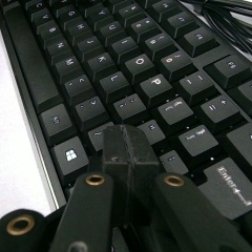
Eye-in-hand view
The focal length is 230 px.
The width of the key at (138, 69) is 1.7 centimeters.
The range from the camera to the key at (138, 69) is 13.4 centimeters.
